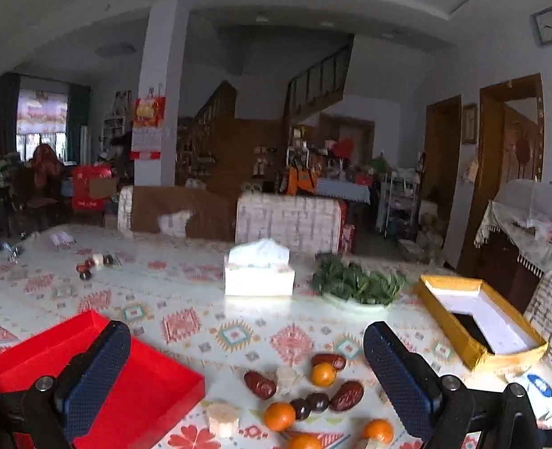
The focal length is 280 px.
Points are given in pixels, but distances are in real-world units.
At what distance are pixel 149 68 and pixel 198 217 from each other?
2248 millimetres

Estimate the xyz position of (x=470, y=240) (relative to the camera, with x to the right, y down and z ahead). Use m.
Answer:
(2.068, 0.127, 2.381)

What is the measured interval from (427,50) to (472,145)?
1.871m

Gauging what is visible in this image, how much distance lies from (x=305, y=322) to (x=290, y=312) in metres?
0.040

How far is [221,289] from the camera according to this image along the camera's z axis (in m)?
0.548

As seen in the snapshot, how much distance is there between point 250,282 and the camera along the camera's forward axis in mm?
525

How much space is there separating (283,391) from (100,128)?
7.259 metres

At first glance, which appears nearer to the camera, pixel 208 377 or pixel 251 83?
pixel 208 377

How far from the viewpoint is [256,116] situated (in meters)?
4.548

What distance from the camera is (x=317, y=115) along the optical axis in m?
4.536

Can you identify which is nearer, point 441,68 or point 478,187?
point 478,187

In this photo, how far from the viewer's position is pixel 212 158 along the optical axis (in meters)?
3.901

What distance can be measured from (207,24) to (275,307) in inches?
161.19

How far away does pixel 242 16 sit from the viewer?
112.70 inches

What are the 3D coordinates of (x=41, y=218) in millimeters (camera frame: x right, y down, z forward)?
(-2763, -121, 2400)

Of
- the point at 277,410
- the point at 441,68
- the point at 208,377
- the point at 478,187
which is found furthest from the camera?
the point at 441,68

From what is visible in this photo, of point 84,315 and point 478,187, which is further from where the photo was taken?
point 478,187

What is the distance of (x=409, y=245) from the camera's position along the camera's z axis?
328.0 cm

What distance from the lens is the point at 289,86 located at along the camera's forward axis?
4.464 meters

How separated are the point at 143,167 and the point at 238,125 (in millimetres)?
2060

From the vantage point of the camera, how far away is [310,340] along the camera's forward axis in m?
0.414

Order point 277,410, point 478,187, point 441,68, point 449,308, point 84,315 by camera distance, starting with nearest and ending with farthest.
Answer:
point 277,410, point 84,315, point 449,308, point 478,187, point 441,68

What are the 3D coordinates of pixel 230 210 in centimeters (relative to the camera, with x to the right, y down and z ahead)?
(-17.5, -5.6, 106.9)
